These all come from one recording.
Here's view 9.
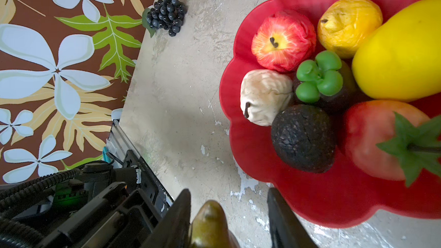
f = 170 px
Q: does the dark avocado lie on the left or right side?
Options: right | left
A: right
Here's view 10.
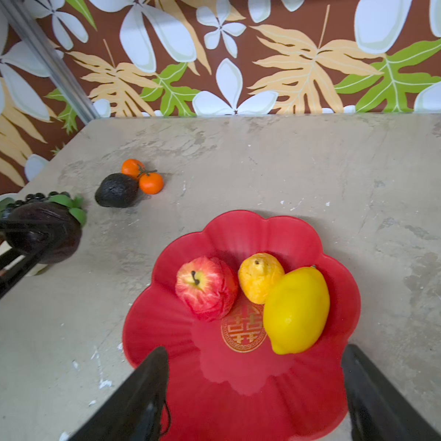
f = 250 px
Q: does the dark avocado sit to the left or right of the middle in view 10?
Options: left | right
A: left
